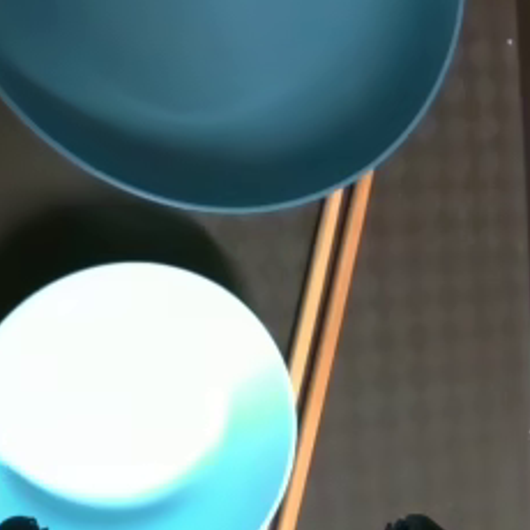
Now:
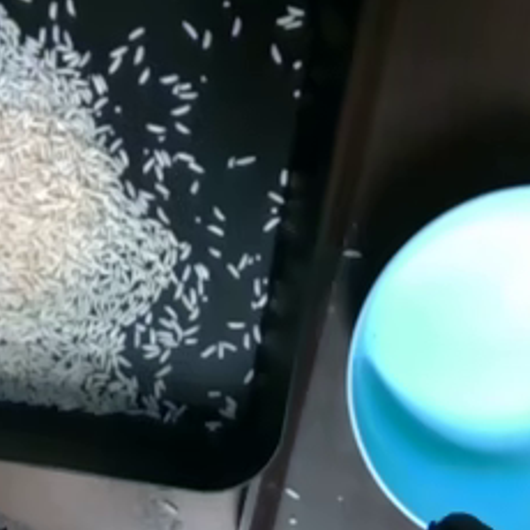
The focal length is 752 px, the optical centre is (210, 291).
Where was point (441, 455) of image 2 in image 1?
[99, 525]
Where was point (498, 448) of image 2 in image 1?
[151, 499]
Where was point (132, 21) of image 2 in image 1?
out of view
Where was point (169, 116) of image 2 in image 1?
out of view
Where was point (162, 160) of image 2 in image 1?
out of view
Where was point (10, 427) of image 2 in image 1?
out of view
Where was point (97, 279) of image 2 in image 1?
out of view
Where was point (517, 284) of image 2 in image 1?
[118, 350]
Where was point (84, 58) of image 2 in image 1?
out of view
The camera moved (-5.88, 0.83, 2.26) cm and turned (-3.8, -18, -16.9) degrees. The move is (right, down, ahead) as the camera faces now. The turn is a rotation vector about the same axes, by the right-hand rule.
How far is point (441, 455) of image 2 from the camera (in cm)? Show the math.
Match in image 1: (99, 525)
Lens distortion: small
Without the rotation = (99, 525) rotated by (3.8, 18, 16.9) degrees = (279, 463)
Shift in x = 279 - 441 = -162 px
Pixels from centre = 279 - 210 = 69 px
Depth = (focal length · move right - pixels from centre · move ahead) / shift = (752 · (-5.88) - 69 · 2.26) / (-162) = (-4421.76 - 155.94) / (-162) = -4577.7 / (-162) = 28.3 cm
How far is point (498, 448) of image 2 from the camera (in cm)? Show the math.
Match in image 1: (151, 499)
Lens distortion: small
Without the rotation = (151, 499) rotated by (3.8, 18, 16.9) degrees = (335, 458)
Shift in x = 335 - 498 = -163 px
Pixels from centre = 335 - 210 = 125 px
Depth = (focal length · move right - pixels from centre · move ahead) / shift = (752 · (-5.88) - 125 · 2.26) / (-163) = (-4421.76 - 282.5) / (-163) = -4704.26 / (-163) = 28.9 cm
